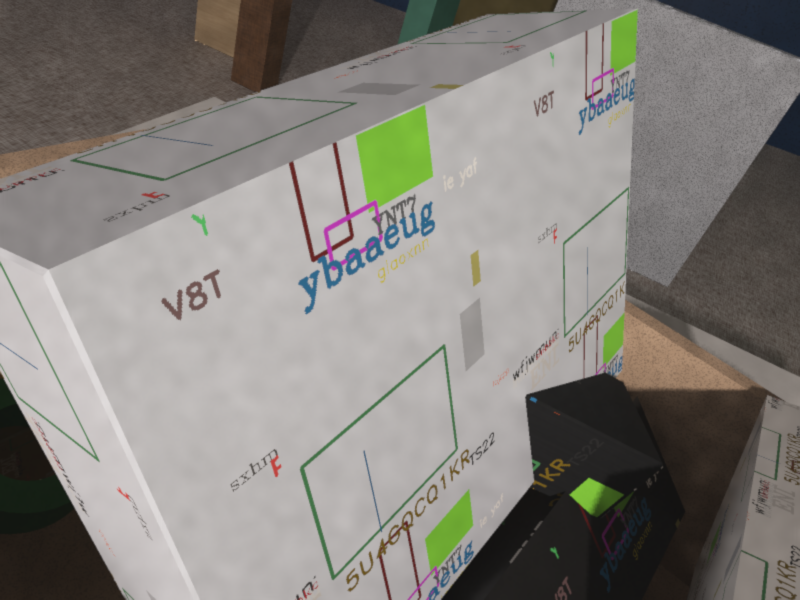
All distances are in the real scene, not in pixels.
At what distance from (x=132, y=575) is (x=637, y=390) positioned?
246 millimetres

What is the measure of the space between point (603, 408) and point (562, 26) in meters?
0.134

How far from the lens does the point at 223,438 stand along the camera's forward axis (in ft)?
0.390

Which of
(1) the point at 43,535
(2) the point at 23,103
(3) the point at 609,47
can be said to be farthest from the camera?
(2) the point at 23,103

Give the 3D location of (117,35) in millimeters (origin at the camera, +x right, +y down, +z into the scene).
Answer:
(-962, -901, 2205)

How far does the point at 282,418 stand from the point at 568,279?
125 millimetres

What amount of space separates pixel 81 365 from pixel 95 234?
0.020 meters

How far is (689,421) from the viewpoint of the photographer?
1.012 ft

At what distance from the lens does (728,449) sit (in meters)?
0.301

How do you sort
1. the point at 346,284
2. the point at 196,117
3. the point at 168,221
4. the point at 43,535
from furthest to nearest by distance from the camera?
1. the point at 43,535
2. the point at 196,117
3. the point at 346,284
4. the point at 168,221

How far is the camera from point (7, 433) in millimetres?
259

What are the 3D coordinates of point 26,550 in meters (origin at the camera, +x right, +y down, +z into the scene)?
(-0.152, 0.102, 0.263)

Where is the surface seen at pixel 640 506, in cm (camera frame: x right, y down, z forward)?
(10.2, 8.8, 27.6)

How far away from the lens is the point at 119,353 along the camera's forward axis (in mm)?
99

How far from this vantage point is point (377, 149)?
133 mm

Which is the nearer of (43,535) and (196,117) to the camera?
(196,117)

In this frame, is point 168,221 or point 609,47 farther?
point 609,47

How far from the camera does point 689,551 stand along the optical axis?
333 millimetres

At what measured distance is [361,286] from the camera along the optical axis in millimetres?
139

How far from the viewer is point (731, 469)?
11.96 inches

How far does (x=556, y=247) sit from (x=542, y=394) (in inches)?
2.02

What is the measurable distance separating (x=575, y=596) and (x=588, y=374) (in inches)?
3.19

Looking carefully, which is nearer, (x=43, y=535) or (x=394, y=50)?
(x=394, y=50)
